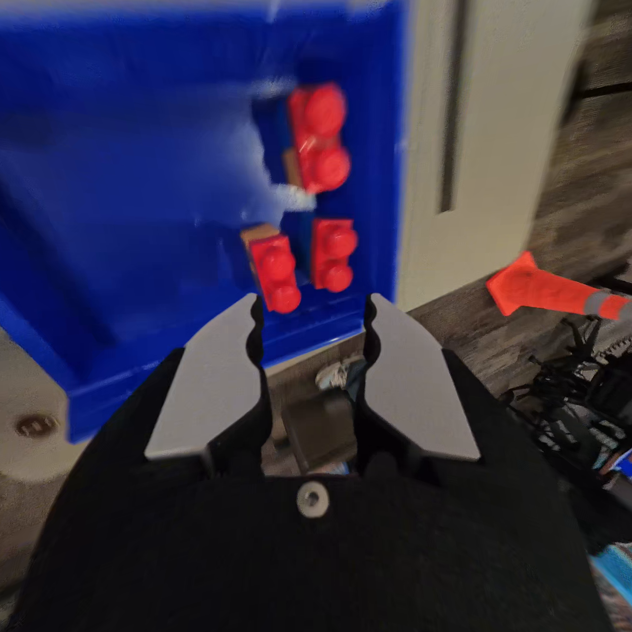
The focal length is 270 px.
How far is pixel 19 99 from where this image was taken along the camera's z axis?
16.0cm

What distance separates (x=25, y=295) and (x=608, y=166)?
237.8 cm

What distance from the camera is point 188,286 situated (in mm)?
268

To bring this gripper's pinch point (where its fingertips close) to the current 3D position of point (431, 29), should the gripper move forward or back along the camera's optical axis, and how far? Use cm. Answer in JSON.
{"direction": "forward", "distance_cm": 9.6}

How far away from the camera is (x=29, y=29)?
10.5cm

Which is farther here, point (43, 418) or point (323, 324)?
point (43, 418)

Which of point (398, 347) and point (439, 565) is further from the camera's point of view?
point (398, 347)

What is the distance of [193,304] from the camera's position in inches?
11.03

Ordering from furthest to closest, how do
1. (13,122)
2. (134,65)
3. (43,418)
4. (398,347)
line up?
1. (43,418)
2. (13,122)
3. (134,65)
4. (398,347)

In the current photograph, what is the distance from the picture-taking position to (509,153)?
13.31 inches

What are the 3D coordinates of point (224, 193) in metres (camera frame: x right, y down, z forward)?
(-0.083, -0.112, 0.241)

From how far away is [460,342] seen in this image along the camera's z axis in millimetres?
1763

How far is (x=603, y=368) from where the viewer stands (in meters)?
1.919

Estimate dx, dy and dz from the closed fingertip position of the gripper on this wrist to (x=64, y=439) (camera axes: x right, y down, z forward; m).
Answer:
(-0.283, 0.149, 0.155)

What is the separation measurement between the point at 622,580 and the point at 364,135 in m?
4.645

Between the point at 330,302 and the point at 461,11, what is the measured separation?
0.290 m

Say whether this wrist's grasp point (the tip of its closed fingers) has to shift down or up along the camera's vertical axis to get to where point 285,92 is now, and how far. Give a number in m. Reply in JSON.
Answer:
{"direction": "up", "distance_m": 0.177}

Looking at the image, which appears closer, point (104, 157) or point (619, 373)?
point (104, 157)

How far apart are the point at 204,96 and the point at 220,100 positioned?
11 millimetres

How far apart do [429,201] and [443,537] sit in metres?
0.357

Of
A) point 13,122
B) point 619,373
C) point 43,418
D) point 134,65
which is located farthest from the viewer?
point 619,373

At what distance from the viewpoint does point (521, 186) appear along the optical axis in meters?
0.372

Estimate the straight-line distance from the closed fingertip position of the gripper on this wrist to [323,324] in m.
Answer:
0.115

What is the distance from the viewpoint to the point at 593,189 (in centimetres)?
151.3

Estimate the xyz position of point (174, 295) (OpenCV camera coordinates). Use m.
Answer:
(-0.143, -0.021, 0.268)

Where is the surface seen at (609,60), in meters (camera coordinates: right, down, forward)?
(1.265, -1.101, 1.142)

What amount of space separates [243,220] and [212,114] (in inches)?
3.27
